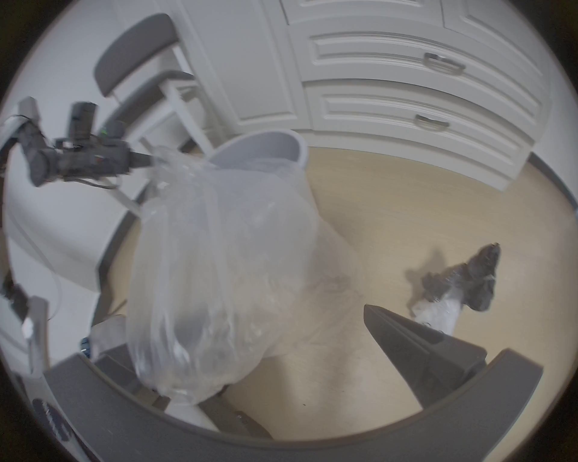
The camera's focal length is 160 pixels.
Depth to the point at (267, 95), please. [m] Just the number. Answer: 0.450
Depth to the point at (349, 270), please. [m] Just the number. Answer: 0.332
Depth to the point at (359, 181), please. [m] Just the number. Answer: 0.452
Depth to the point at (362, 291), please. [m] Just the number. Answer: 0.303
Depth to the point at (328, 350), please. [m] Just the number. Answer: 0.261
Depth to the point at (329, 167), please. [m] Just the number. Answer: 0.517
